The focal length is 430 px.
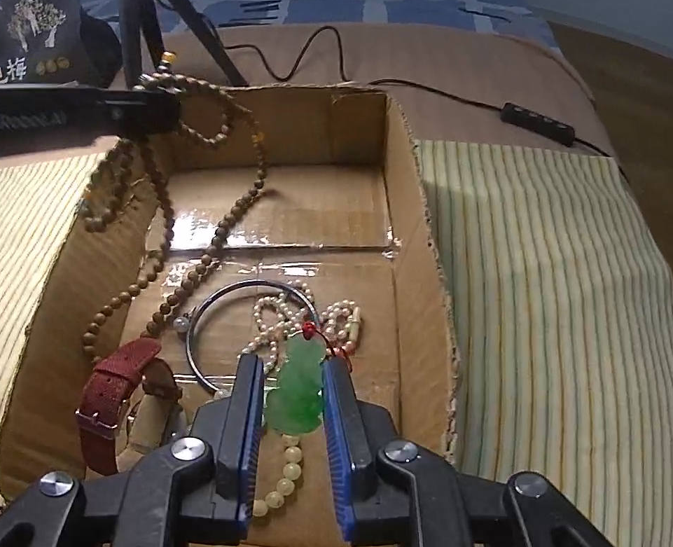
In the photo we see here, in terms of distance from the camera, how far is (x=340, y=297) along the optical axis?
0.784 feet

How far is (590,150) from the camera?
1.071 ft

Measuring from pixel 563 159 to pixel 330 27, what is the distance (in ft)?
1.049

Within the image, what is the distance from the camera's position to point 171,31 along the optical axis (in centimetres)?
52.8

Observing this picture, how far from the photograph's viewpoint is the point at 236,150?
0.291 metres

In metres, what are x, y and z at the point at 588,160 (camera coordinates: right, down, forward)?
(0.213, -0.090, 0.306)

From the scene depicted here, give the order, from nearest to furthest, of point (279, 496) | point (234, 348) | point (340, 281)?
point (279, 496), point (234, 348), point (340, 281)

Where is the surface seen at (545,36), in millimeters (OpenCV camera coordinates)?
(307, -327, 490)

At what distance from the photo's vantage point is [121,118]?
0.140 metres

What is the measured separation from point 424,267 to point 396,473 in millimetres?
129

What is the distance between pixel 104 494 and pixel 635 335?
279 mm

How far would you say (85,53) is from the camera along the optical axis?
0.369 meters

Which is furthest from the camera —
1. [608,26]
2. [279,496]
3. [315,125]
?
[608,26]

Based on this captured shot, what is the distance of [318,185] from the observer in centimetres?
28.7

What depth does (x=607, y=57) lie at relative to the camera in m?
1.182

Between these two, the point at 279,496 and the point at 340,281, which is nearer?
the point at 279,496

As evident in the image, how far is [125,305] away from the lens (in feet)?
0.762

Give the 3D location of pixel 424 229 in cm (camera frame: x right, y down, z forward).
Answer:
(4.0, -2.0, 19.5)

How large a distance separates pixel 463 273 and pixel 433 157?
0.348 feet

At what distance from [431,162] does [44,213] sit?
31.1 cm

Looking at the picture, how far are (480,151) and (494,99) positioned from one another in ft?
0.321

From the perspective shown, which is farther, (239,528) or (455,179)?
(455,179)

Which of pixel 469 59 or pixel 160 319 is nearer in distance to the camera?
pixel 160 319
